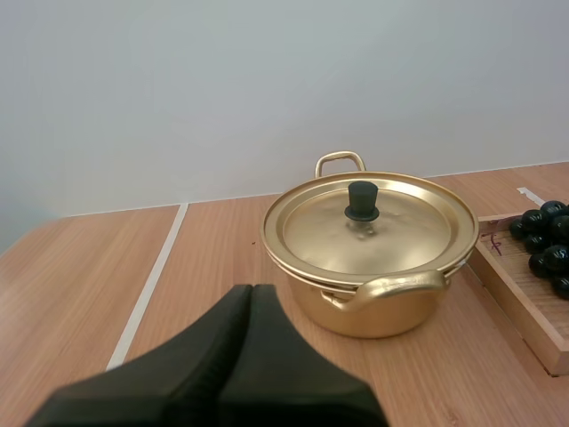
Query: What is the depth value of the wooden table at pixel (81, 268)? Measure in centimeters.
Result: roughly 38.5 cm
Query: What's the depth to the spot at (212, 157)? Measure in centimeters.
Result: roughly 46.6 cm
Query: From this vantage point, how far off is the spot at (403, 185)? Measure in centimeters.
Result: roughly 32.9 cm
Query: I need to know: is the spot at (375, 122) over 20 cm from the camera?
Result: yes
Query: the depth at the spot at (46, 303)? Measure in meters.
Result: roughly 0.338 m
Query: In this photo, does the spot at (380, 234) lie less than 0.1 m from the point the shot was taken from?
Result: no
